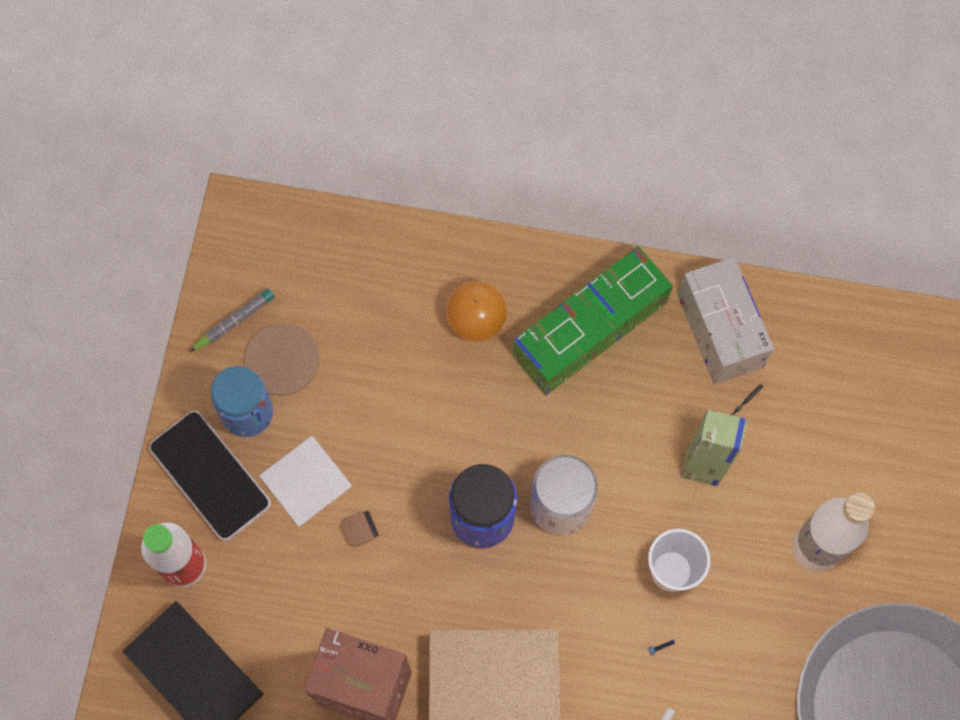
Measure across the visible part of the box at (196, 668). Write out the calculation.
Real size ≈ 8.5 cm
Opposite edges: (165, 698), (220, 647)
Apparent size = √((220 - 165)² + (698 - 647)²) = 75 px
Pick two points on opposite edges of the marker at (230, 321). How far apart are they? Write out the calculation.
Real size ≈ 12.5 cm
Opposite edges: (189, 351), (272, 292)
Apparent size = √((272 - 189)² + (351 - 292)²) = 102 px
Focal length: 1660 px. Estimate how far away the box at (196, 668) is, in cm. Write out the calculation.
Depth = focal length × real size / apparent size = 1660 × 8.5 / 75 = 188.1 cm
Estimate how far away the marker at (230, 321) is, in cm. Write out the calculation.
Depth = focal length × real size / apparent size = 1660 × 12.5 / 102 = 203.4 cm
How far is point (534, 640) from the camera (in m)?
1.90
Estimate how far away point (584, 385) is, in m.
2.03
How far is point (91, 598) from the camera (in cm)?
269.2
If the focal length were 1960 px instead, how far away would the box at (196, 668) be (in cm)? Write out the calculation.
Depth = focal length × real size / apparent size = 1960 × 8.5 / 75 = 222.1 cm
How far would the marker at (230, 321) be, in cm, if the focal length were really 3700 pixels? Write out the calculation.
Depth = focal length × real size / apparent size = 3700 × 12.5 / 102 = 453.4 cm
